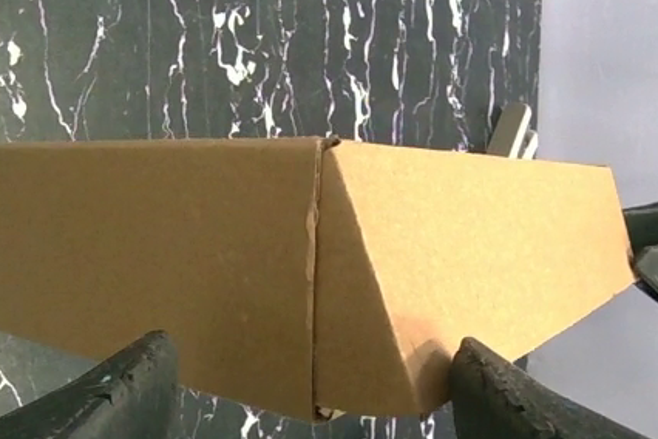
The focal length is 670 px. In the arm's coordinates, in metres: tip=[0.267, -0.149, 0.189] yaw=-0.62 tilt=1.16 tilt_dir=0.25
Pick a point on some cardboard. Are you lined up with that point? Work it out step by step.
Cardboard: at (320, 255)
Where the gripper would land, going straight down: (4, 285)
Error right in the image: about -0.009 m (measured parallel to the ground, though from here the point appears right of the landing spot)
Error up in the image: about 0.019 m
Image right, in the arm's axes = (cos(yaw), sin(yaw)) = (cos(-0.62), sin(-0.62)) = (0.814, -0.581)
Image up, in the arm's axes = (-sin(yaw), cos(yaw)) = (0.581, 0.814)
Move = error right * image right + error up * image up = -0.009 * (0.814, -0.581) + 0.019 * (0.581, 0.814) = (0.004, 0.021) m
Target = tip + move = (0.267, -0.149) + (0.004, 0.021) = (0.271, -0.128) m
Length of the move = sqrt(0.004^2 + 0.021^2) = 0.021 m
Lined up (within 0.02 m)? 0.021 >= 0.02, so no
